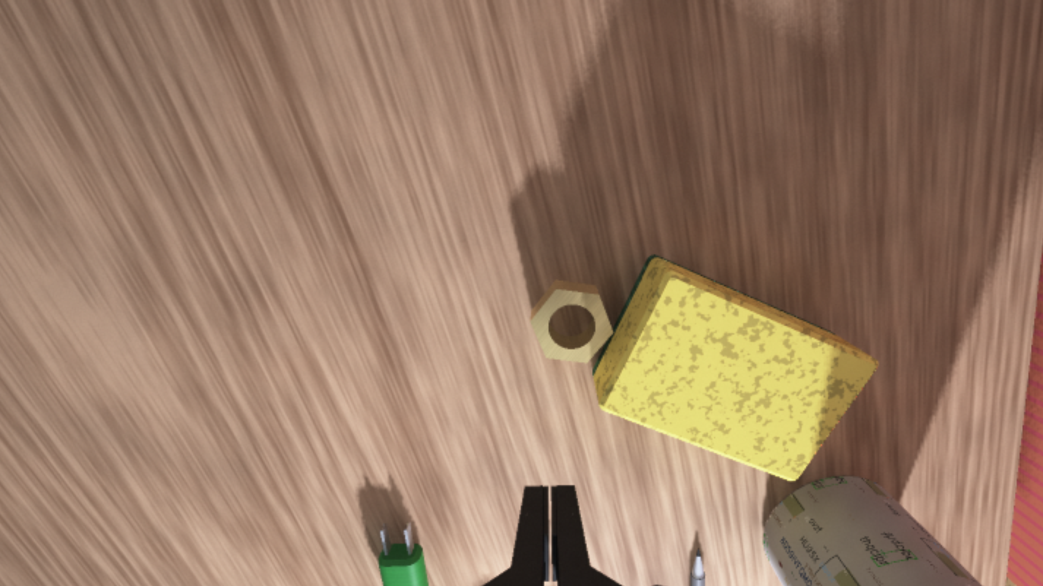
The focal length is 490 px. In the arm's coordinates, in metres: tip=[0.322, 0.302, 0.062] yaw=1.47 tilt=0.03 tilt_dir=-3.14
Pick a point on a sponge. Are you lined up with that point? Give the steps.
Sponge: pixel (726, 370)
Going straight down, the gripper lands at: (548, 358)
Error right in the image ~ 0.072 m
Error up in the image ~ 0.009 m (as if seen from straight overhead; perspective puts the point's pixel below the landing spot)
Image right, in the arm's axes = (cos(yaw), sin(yaw)) = (cos(1.47), sin(1.47)) = (0.101, 0.995)
Image up, in the arm's axes = (-sin(yaw), cos(yaw)) = (-0.995, 0.101)
Move = error right * image right + error up * image up = 0.072 * (0.101, 0.995) + 0.009 * (-0.995, 0.101) = (-0.002, 0.073) m
New position = tip + move = (0.322, 0.302) + (-0.002, 0.073) = (0.320, 0.375) m
Distance to move = sqrt((-0.002)**2 + 0.073**2) = 0.073 m
Lined up (within 0.02 m)? 0.073 >= 0.02, so no
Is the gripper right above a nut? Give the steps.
Nut: pixel (578, 342)
Going straight down, the gripper lands at: (548, 358)
Error right in the image ~ 0.013 m
Error up in the image ~ 0.011 m
Image right, in the arm's axes = (cos(yaw), sin(yaw)) = (cos(1.47), sin(1.47)) = (0.101, 0.995)
Image up, in the arm's axes = (-sin(yaw), cos(yaw)) = (-0.995, 0.101)
Move = error right * image right + error up * image up = 0.013 * (0.101, 0.995) + 0.011 * (-0.995, 0.101) = (-0.010, 0.014) m
New position = tip + move = (0.322, 0.302) + (-0.010, 0.014) = (0.312, 0.316) m
Distance to move = sqrt((-0.010)**2 + 0.014**2) = 0.017 m
Lined up (within 0.02 m)? 0.017 < 0.02, so yes
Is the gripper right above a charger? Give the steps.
Charger: pixel (403, 570)
Going straight down, the gripper lands at: (548, 358)
Error right in the image ~ -0.080 m
Error up in the image ~ -0.117 m
Image right, in the arm's axes = (cos(yaw), sin(yaw)) = (cos(1.47), sin(1.47)) = (0.101, 0.995)
Image up, in the arm's axes = (-sin(yaw), cos(yaw)) = (-0.995, 0.101)
Move = error right * image right + error up * image up = -0.080 * (0.101, 0.995) + (-0.117) * (-0.995, 0.101) = (0.108, -0.091) m
New position = tip + move = (0.322, 0.302) + (0.108, -0.091) = (0.430, 0.211) m
Distance to move = sqrt(0.108**2 + (-0.091)**2) = 0.141 m
Lined up (within 0.02 m)? 0.141 >= 0.02, so no
